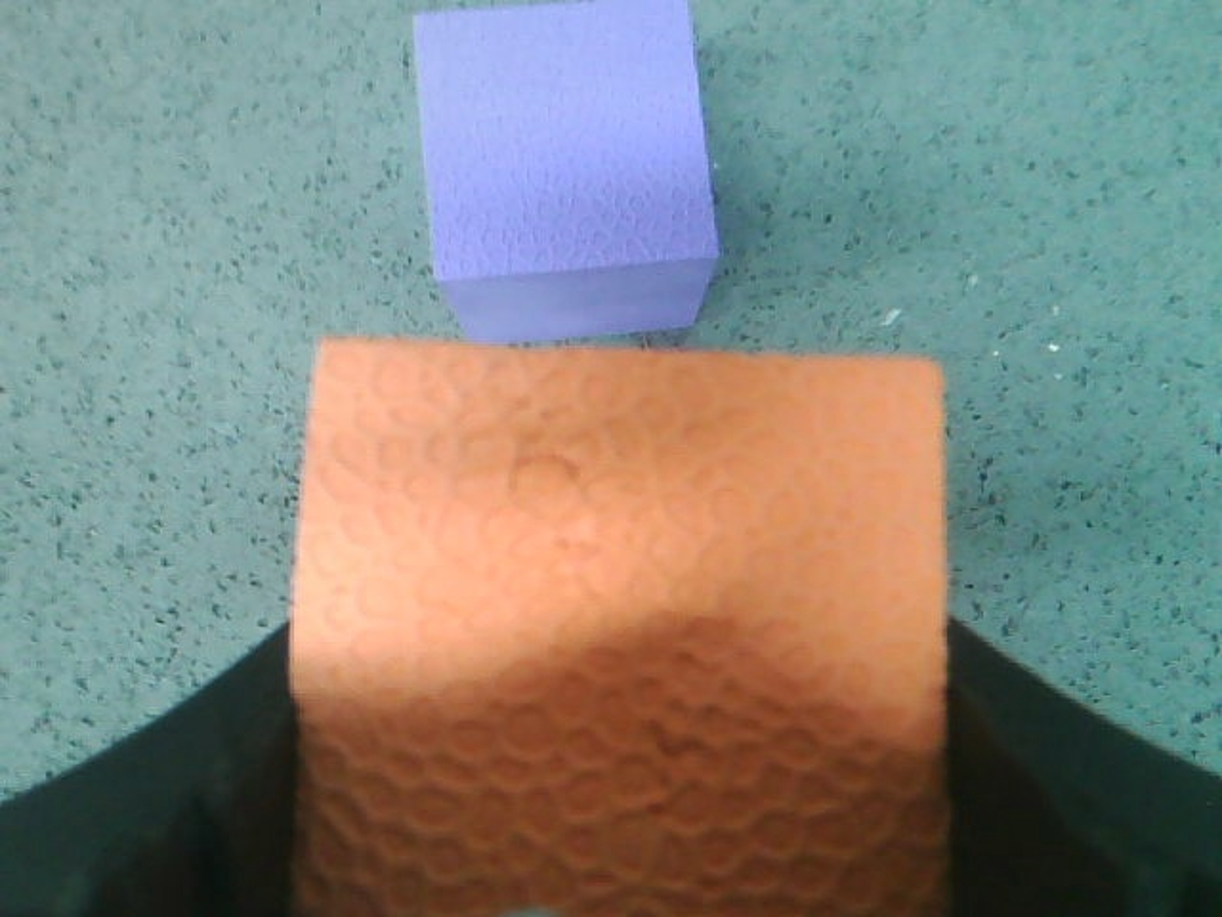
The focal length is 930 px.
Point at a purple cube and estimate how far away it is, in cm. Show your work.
Pixel: (562, 125)
Opposite edges: (428, 181), (707, 156)
Span in pixels = √((707 - 428)² + (181 - 156)²) = 280 px
Actual span ≈ 5.9 cm
Distance from the camera = focal length · actual span / span in pixels = 930 · 5.9 / 280 = 19.6 cm
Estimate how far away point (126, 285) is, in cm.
25.7
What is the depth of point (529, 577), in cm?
8.5
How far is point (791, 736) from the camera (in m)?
0.08
